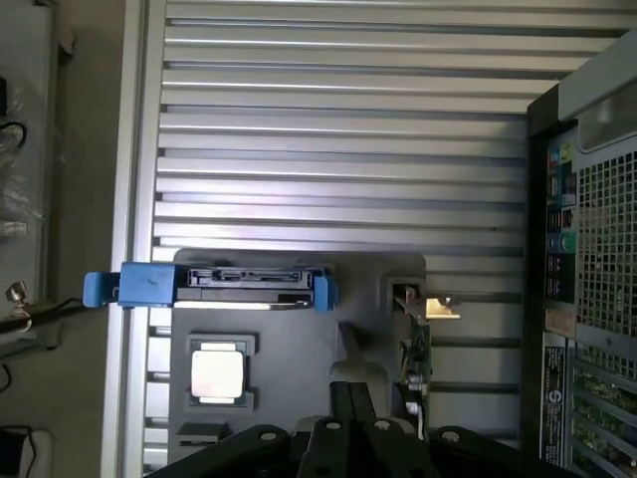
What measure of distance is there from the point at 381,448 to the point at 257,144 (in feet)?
0.98

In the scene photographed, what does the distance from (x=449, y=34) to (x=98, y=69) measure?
1261mm

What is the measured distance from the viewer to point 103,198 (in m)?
1.21

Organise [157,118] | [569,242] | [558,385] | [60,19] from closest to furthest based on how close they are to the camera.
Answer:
[569,242] → [558,385] → [157,118] → [60,19]

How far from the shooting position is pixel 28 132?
3.491 feet

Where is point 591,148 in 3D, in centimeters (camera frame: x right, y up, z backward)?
(19.1, 6.6, -27.0)

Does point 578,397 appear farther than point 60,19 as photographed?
No

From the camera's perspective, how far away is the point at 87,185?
121.0 cm

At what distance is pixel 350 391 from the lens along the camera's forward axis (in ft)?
0.44

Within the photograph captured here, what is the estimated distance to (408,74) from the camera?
1.139ft

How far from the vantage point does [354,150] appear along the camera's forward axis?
13.61 inches

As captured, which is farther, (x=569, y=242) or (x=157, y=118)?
(x=157, y=118)

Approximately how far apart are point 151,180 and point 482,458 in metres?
0.34

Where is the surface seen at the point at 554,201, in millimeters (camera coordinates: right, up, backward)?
(190, 34, -310)

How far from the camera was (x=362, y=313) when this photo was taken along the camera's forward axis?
0.33 meters

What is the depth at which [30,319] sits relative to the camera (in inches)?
16.93

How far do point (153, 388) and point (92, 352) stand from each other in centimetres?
105.1

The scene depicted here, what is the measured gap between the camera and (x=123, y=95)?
0.35 meters

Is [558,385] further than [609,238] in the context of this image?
Yes

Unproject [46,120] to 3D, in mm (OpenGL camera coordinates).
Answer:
(-750, 340, -1072)

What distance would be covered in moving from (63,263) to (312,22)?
1183 millimetres

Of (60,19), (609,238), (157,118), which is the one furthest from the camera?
(60,19)

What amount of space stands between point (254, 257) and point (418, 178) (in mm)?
159
